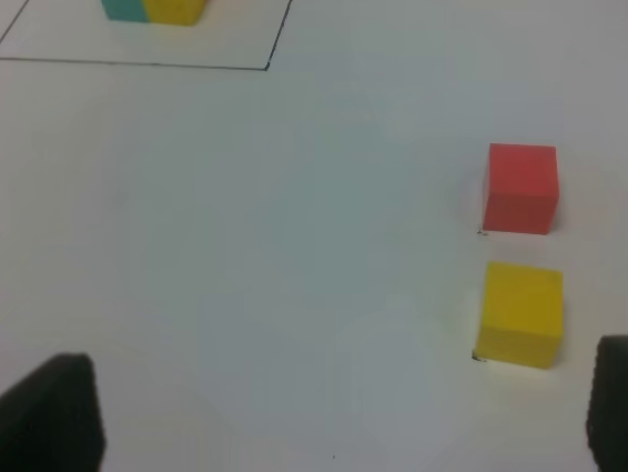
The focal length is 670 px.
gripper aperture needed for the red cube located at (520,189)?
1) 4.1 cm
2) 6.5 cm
1) 4.1 cm
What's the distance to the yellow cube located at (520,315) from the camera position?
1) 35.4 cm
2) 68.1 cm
1) 35.4 cm
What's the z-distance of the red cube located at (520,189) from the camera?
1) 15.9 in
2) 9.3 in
1) 15.9 in
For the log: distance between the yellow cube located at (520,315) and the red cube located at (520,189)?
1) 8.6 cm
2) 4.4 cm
1) 8.6 cm
